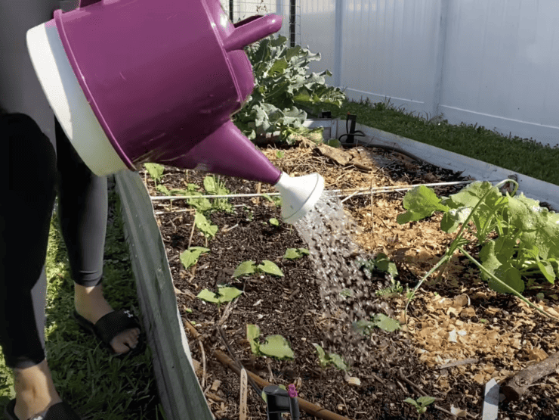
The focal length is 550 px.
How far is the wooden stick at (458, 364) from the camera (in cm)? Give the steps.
Edges: (438, 366), (478, 359)
Actual span ≈ 10.2 cm
Apparent span = √((478 - 438)² + (366 - 359)²) = 41 px
Depth = focal length · actual span / apparent span = 550 · 10.2 / 41 = 136.8 cm
